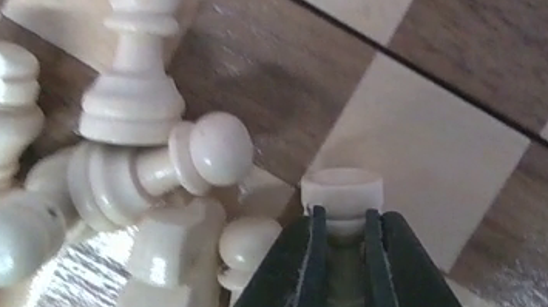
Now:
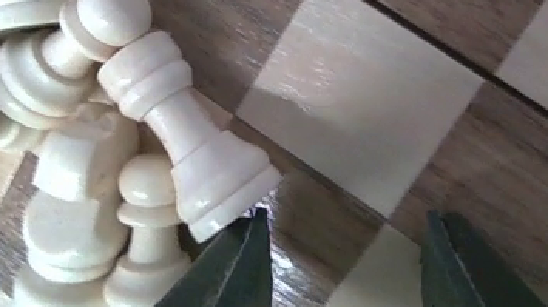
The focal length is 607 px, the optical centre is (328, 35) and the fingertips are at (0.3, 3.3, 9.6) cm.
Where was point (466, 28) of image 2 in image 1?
[514, 96]
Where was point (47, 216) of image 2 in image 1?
[138, 304]
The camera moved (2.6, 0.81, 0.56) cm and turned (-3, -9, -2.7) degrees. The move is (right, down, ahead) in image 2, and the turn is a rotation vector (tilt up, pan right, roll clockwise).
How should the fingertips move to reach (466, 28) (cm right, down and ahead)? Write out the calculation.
Match in image 1: (514, 96)
Lens distortion: small
Without the rotation = (514, 96) rotated by (3, 9, 2.7) degrees = (621, 78)
Disparity in x = 621 − 466 = 155 px
Pixels from centre = 621 − 328 = 293 px
Depth = (focal length × move right − pixels from centre × move ahead) ÷ disparity = (607 × 2.6 − 293 × 0.56) ÷ 155 = (1578.2 − 164.08) ÷ 155 = 1414.12 ÷ 155 = 9.1 cm
Right of the camera = (x − centre x) × depth ÷ focal length = (466 − 328) × 9.1 ÷ 607 = 2.1 cm
Down from the camera = (y − centre y) × depth ÷ focal length = (28 − 35) × 9.1 ÷ 607 = -0.1 cm
From the fingertips = (right, down, depth) − fingertips = (2.1, -0.1, 9.1) − (0.3, 3.3, 9.6) = (1.8, -3.4, -0.5) cm
Between the fingers? no
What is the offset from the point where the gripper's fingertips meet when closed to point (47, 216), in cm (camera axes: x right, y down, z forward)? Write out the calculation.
Match in image 1: (138, 304)
Lens distortion: small
Without the rotation = (138, 304) rotated by (3, 9, 2.7) degrees = (230, 251)
Disparity in x = 230 − 47 = 183 px
Pixels from centre = 230 − 328 = -98 px
Depth = (focal length × move right − pixels from centre × move ahead) ÷ disparity = (607 × 2.6 − (-98) × 0.56) ÷ 183 = (1578.2 − (-54.88)) ÷ 183 = 1633.08 ÷ 183 = 8.9 cm
Right of the camera = (x − centre x) × depth ÷ focal length = (47 − 328) × 8.9 ÷ 607 = -4.1 cm
Down from the camera = (y − centre y) × depth ÷ focal length = (216 − 35) × 8.9 ÷ 607 = 2.7 cm
From the fingertips = (right, down, depth) − fingertips = (-4.1, 2.7, 8.9) − (0.3, 3.3, 9.6) = (-4.4, -0.6, -0.7) cm
Between the fingers? maybe
